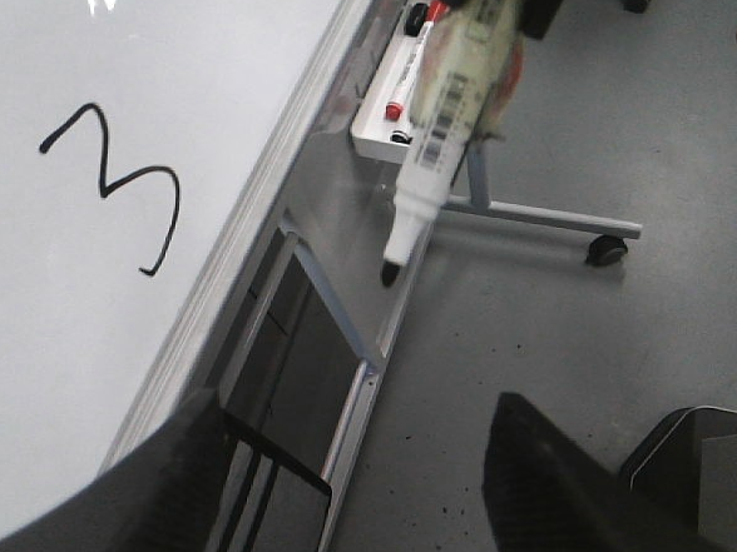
Prompt: For this image, determine the depth of the surface at [594, 240].
Response: The estimated depth of the surface at [594, 240] from the camera is 115.2 cm.

Prompt: From the camera, how far is the surface at [732, 175]?
Response: From where the picture was taken, the surface at [732, 175] is about 119.6 cm away.

Prompt: Looking at this photo, is the surface at [589, 140] farther from the camera than the surface at [80, 205]?
Response: Yes.

Prompt: The surface at [653, 408] farther than the surface at [65, 108] by?
Response: The depth of the surface at [653, 408] minus the depth of the surface at [65, 108] comes out to 74.6 cm.

Prompt: So how far away from us is the surface at [656, 351] in this picture?
Response: The range from the camera to the surface at [656, 351] is 106.4 cm.

Prompt: Roughly how far is the surface at [65, 108] from the surface at [653, 408] in the actual scene?
Response: Taking depth into account, the surface at [65, 108] and the surface at [653, 408] are 99.6 cm apart.

